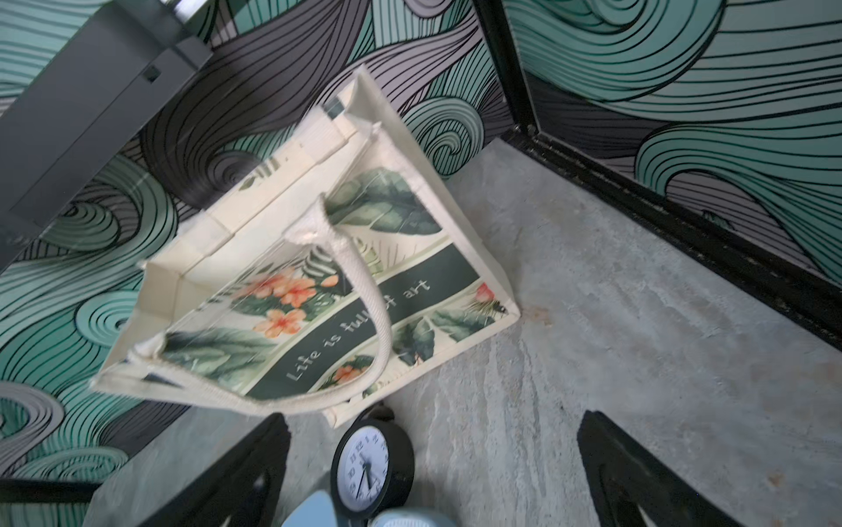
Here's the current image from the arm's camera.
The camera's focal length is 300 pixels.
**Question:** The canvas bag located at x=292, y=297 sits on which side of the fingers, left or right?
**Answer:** Left.

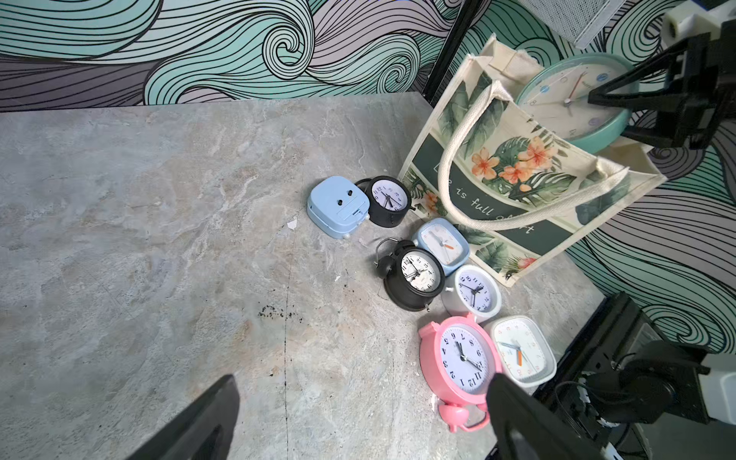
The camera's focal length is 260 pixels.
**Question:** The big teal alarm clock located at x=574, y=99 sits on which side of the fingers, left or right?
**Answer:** Right.

